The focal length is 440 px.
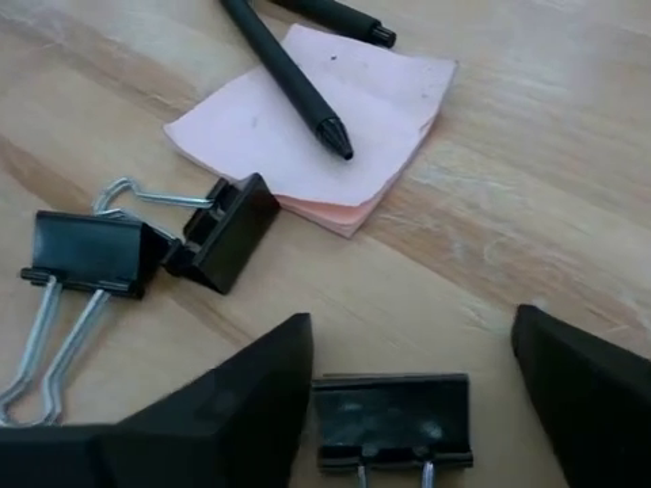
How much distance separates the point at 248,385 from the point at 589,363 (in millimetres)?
57

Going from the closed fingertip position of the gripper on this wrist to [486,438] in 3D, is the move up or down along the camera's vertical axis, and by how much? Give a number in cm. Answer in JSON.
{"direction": "down", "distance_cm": 2.4}

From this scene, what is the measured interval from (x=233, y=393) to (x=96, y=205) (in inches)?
3.91

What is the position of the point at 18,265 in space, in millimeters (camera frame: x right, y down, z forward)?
(-87, 6, 134)

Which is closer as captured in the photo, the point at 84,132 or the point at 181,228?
the point at 181,228

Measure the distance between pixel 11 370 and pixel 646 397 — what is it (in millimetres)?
138

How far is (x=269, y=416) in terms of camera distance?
0.246 ft

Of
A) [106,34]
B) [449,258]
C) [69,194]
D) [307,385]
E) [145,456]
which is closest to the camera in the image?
[145,456]

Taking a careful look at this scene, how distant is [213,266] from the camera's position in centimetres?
11.7

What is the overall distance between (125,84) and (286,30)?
64 millimetres

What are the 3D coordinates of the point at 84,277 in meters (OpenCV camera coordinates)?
(-0.063, 0.009, 0.121)

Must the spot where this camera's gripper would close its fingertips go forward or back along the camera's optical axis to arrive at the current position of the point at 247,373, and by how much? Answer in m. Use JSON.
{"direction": "back", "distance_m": 0.033}

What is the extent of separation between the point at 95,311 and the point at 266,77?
96 mm

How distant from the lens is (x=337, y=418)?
0.097 m

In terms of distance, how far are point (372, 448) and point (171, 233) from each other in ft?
0.268

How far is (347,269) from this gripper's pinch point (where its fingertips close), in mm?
24

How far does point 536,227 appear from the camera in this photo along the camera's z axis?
12.1cm

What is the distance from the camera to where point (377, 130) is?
5.56 inches

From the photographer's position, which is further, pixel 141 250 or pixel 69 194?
pixel 69 194

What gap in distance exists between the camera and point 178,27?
0.186 m

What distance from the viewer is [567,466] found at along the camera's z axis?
7.9 cm

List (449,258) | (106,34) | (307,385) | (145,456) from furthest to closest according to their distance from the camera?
(106,34) > (449,258) > (307,385) > (145,456)

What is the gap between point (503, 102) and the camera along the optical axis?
0.147 metres

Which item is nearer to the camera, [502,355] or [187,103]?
[502,355]

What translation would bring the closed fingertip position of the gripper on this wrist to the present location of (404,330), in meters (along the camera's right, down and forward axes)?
(-0.001, 0.002, 0.003)

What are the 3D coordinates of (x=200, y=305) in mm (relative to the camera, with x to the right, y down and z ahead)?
(-33, 17, 121)

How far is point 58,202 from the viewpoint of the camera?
0.474ft
